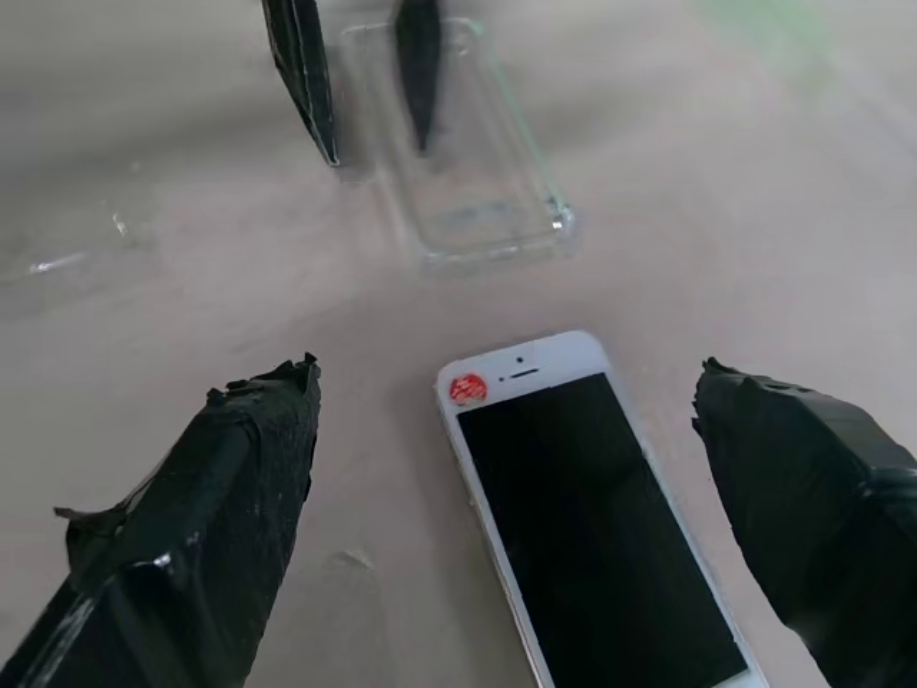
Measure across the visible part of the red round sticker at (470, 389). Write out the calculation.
Actual span ≈ 1.1 cm
Opposite edges: (450, 389), (486, 389)
Span in the image = 486 - 450 = 36 px
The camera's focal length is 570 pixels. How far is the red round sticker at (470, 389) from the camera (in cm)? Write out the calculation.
Distance = focal length · actual span / span in the image = 570 · 1.1 / 36 = 17.4 cm
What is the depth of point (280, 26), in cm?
18.0
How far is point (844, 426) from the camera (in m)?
0.07
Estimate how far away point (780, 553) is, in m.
0.07
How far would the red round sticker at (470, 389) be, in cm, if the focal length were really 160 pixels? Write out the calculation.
Distance = focal length · actual span / span in the image = 160 · 1.1 / 36 = 4.9 cm
